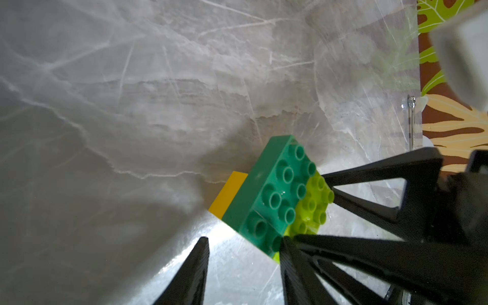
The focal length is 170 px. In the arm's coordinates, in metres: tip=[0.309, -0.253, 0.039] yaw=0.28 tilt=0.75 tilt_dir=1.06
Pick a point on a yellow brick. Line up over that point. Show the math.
Yellow brick: pixel (228, 195)
Where the gripper would land: (217, 227)
Gap right in the picture ≈ 0.003 m
Gap up in the picture ≈ 0.023 m
Picture right, in the arm's axes = (cos(yaw), sin(yaw)) = (cos(0.28), sin(0.28)) = (0.961, 0.276)
Picture up, in the arm's axes = (-sin(yaw), cos(yaw)) = (-0.276, 0.961)
Move = gap right × picture right + gap up × picture up = 0.003 × (0.961, 0.276) + 0.023 × (-0.276, 0.961) = (-0.003, 0.023) m
New position = tip + move = (0.309, -0.253) + (-0.003, 0.023) = (0.306, -0.230) m
Distance to move = √((-0.003)² + 0.023²) = 0.023 m
Already lined up (within 0.02 m)? 0.023 ≥ 0.02, so no
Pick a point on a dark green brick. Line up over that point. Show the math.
Dark green brick: pixel (275, 195)
Where the gripper would land: (217, 227)
Gap right in the picture ≈ 0.017 m
Gap up in the picture ≈ 0.026 m
Picture right, in the arm's axes = (cos(yaw), sin(yaw)) = (cos(0.28), sin(0.28)) = (0.961, 0.276)
Picture up, in the arm's axes = (-sin(yaw), cos(yaw)) = (-0.276, 0.961)
Move = gap right × picture right + gap up × picture up = 0.017 × (0.961, 0.276) + 0.026 × (-0.276, 0.961) = (0.009, 0.030) m
New position = tip + move = (0.309, -0.253) + (0.009, 0.030) = (0.318, -0.223) m
Distance to move = √(0.009² + 0.030²) = 0.031 m
Already lined up (within 0.02 m)? 0.031 ≥ 0.02, so no
